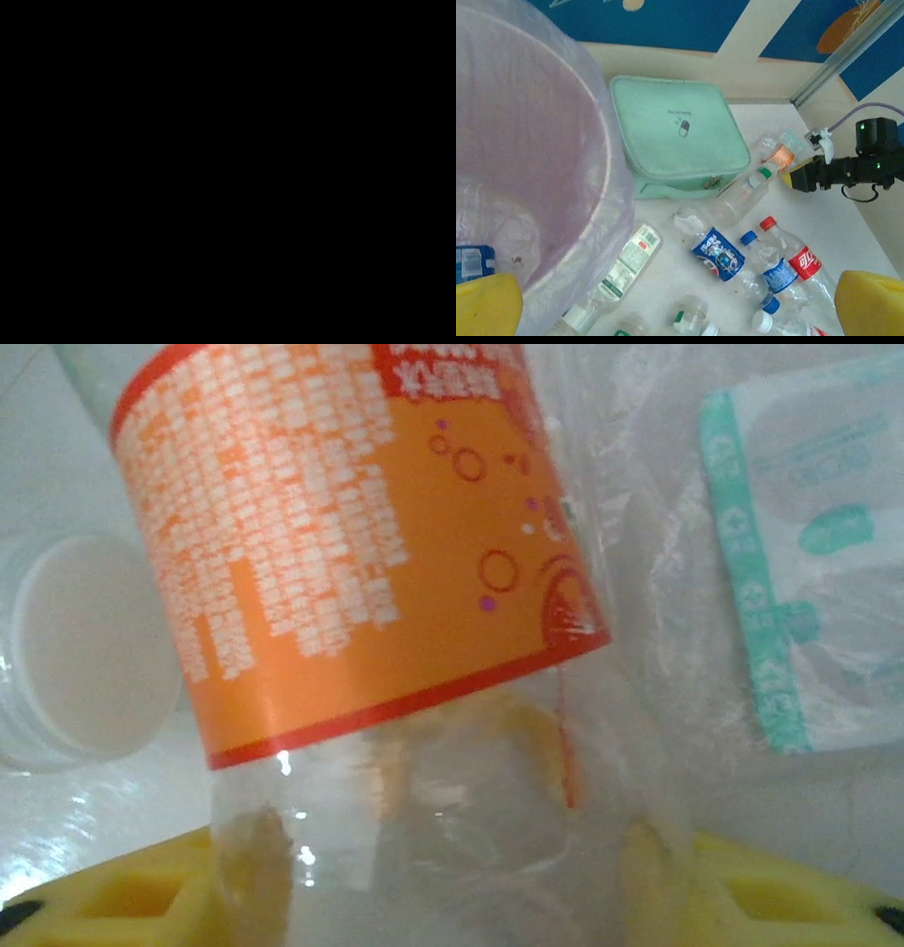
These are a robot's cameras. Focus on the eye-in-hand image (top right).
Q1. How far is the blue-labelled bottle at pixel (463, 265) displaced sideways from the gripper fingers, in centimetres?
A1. left: 25.2

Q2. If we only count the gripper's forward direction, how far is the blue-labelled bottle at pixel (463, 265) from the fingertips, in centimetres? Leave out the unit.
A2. 22.0

